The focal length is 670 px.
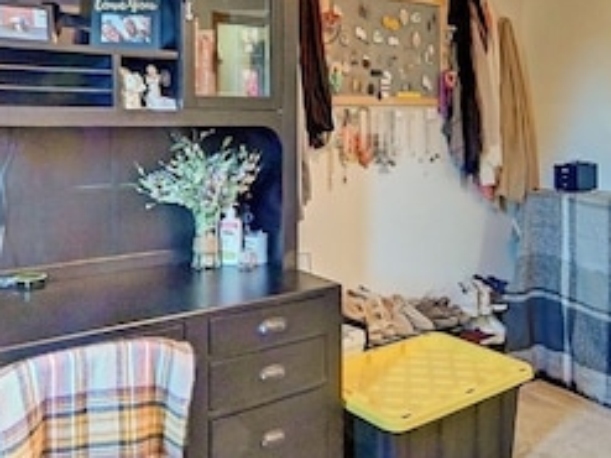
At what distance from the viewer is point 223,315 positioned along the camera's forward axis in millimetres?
1842

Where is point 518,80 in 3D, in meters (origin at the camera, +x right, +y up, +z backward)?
(1.13, 0.79, -3.48)

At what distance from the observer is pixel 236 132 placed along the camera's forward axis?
2.42 meters

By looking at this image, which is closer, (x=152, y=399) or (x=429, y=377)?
(x=152, y=399)

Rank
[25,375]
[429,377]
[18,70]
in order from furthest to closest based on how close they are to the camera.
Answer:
[429,377] > [18,70] > [25,375]

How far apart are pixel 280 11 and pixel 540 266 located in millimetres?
1916

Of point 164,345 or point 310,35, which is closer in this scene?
point 164,345

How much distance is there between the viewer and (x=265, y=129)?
2.33m

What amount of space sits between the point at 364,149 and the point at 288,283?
3.72 feet

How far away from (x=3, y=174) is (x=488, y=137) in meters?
2.22

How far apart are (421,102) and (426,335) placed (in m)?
1.12

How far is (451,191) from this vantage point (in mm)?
3373

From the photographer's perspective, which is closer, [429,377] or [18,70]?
[18,70]

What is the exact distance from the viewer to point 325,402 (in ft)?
6.82

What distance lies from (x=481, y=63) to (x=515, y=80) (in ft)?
1.00

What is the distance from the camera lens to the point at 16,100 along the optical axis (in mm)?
1955

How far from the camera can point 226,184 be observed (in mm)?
2299

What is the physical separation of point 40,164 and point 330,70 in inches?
50.9

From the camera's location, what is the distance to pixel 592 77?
3309 millimetres

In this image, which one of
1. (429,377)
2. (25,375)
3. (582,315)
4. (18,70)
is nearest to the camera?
(25,375)

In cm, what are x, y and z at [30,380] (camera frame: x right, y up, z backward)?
(-55, -30, -139)

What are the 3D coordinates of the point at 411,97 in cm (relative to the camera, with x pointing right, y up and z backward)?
(51, 63, -315)

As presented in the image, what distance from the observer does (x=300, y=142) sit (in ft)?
9.19
